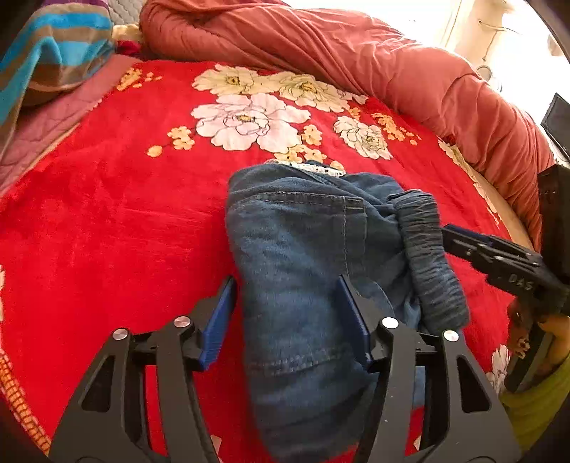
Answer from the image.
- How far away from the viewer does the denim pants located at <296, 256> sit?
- The denim pants located at <296, 256> appears at a camera distance of 11.3 centimetres.
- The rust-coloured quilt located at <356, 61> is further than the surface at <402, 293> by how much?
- The range offset of the rust-coloured quilt located at <356, 61> beyond the surface at <402, 293> is 25.9 centimetres.
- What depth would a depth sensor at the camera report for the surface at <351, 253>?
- The z-distance from the camera to the surface at <351, 253> is 12.3 centimetres.
